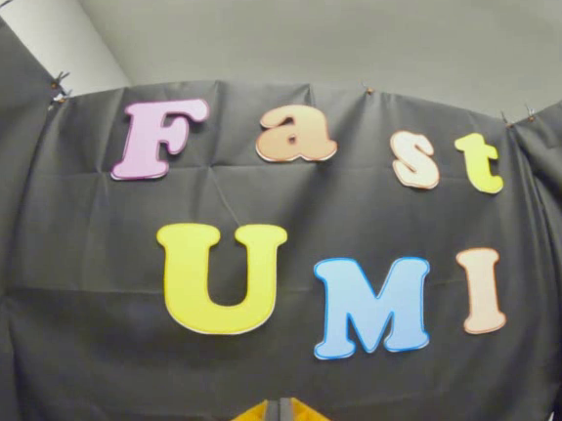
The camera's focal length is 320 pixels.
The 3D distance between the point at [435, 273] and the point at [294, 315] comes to 17.5 inches.
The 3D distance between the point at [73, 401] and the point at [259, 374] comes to 23.2 inches.
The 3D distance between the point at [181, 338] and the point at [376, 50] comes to 90.9 inches.
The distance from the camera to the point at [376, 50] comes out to 75.9 inches.
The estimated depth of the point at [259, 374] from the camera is 28.6 inches.
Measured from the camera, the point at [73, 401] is 23.6 inches away.
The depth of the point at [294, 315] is 31.2 inches.
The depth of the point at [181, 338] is 29.1 inches.
